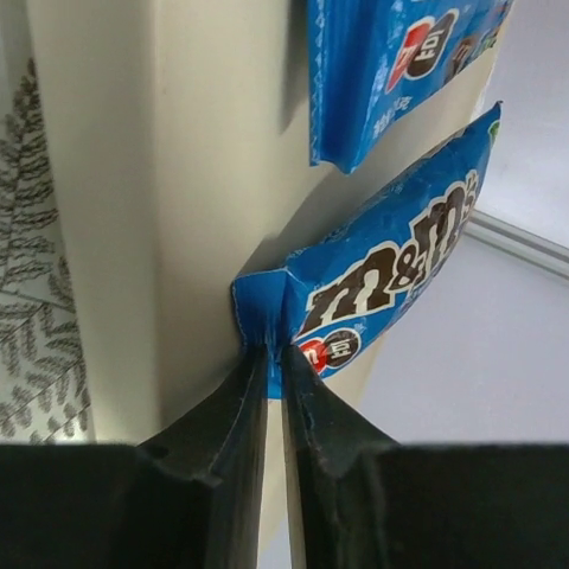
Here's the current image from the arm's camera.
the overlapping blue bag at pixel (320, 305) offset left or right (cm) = right: 1.3
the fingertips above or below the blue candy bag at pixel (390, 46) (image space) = below
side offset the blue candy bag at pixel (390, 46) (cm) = right: 2.0
